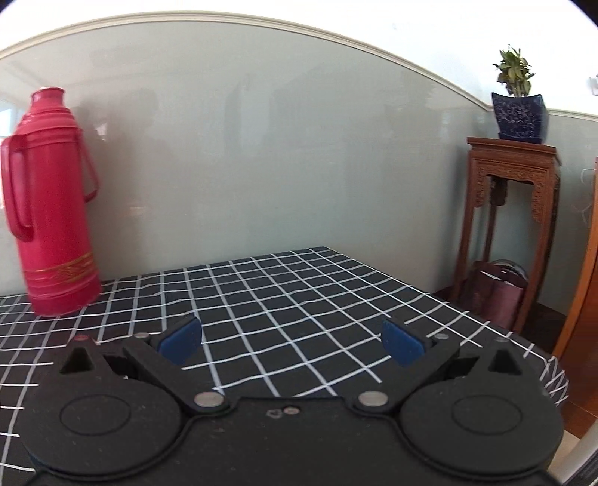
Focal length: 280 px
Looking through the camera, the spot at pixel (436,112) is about 0.753 meters away.
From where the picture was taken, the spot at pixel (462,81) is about 0.798 meters away.
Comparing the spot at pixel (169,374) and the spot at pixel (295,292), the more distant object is the spot at pixel (295,292).
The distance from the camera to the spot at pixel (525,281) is 0.684 meters.
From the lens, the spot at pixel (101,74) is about 0.358 meters away.
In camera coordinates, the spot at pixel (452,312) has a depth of 0.338 meters.
